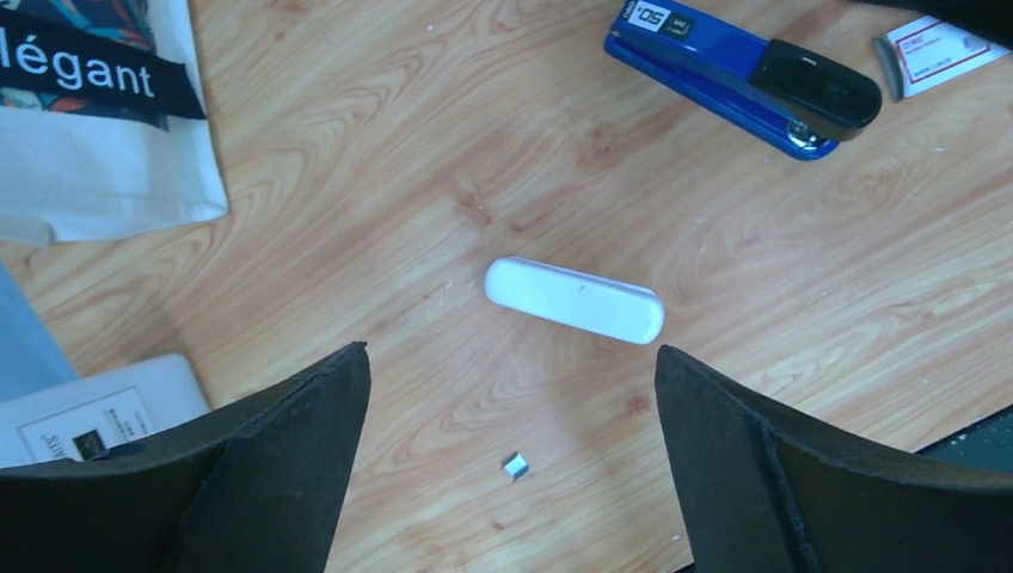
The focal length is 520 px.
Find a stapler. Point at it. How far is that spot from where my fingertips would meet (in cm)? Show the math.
Where the fingertips would meet: pixel (510, 352), depth ≈ 14.9 cm
Stapler: pixel (796, 98), depth ≈ 25.9 cm
Forward = object depth - fingertip depth = 25.9 - 14.9 = 11.0 cm
Right of the fingertips ≈ 14.3 cm
Down from the fingertips ≈ -11.5 cm
Total distance = √(forward² + right² + down²) = √(11.0² + 14.3² + (-11.5)²) = 21.4 cm
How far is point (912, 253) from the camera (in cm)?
31.4
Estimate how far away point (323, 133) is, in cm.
34.6
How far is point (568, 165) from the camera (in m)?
0.331
